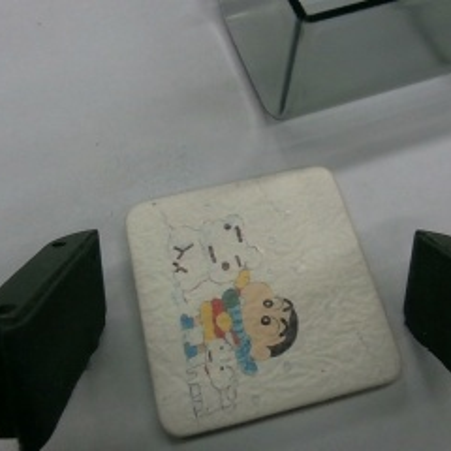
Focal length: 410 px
Input: Ignore everything else; how wide is the square white card @ (265, 329)?
Output: 5.8 centimeters
Input: Tell me the distance from the camera to the square white card @ (265, 329).
Output: 9.8 centimeters
